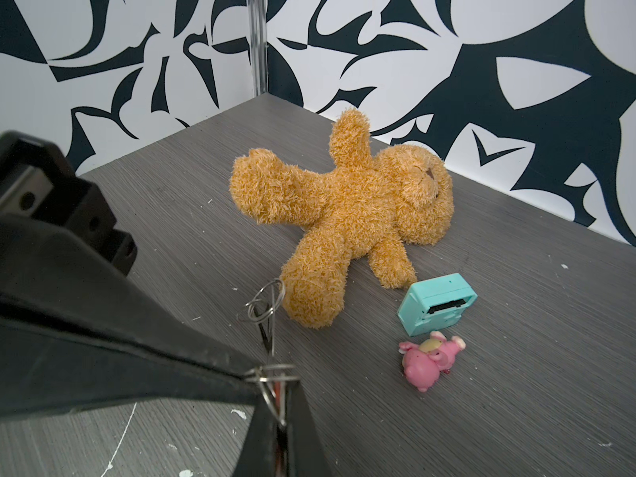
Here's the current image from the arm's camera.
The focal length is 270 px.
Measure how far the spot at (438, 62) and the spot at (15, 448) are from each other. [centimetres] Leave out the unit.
75.6
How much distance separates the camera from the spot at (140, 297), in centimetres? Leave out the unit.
7.5
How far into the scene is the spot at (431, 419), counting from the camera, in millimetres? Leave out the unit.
274
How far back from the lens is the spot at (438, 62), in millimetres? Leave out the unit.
522
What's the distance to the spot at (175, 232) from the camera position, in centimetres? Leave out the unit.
38.9
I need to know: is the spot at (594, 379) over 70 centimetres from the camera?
no
